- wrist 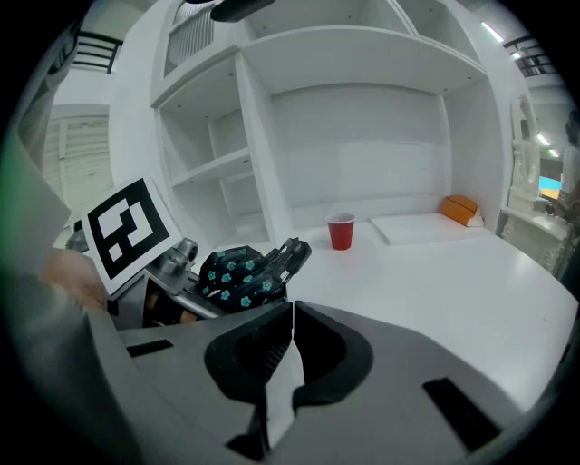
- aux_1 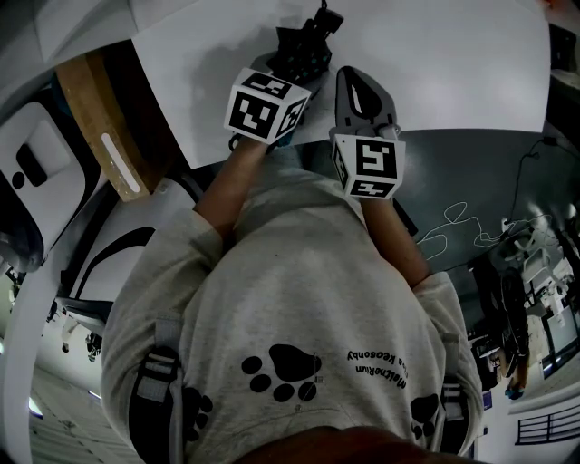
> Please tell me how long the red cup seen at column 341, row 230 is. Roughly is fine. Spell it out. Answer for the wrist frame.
Ninety-eight millimetres.
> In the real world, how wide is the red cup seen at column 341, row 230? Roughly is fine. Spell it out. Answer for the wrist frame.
Fifty-nine millimetres.
